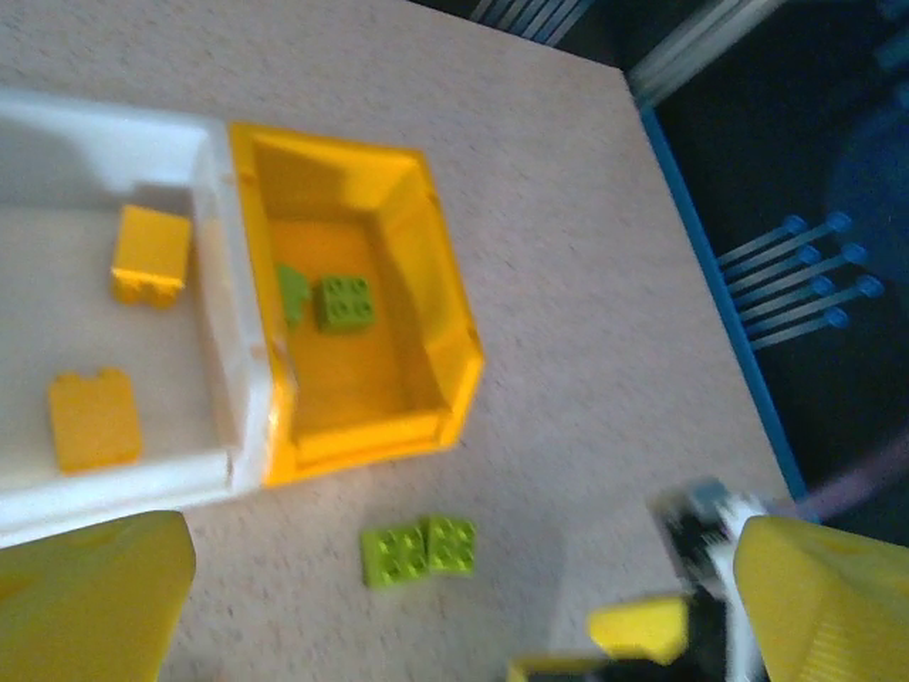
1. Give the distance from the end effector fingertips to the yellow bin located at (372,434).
21.5 centimeters
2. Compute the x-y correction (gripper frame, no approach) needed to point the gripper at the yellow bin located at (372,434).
left: 4.9 centimeters, down: 11.0 centimeters
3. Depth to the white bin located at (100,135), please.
25.2 centimeters
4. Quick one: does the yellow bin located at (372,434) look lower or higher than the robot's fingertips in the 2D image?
higher
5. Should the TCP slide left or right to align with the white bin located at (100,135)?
left
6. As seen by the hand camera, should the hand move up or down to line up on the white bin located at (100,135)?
up
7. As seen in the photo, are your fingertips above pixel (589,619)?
yes
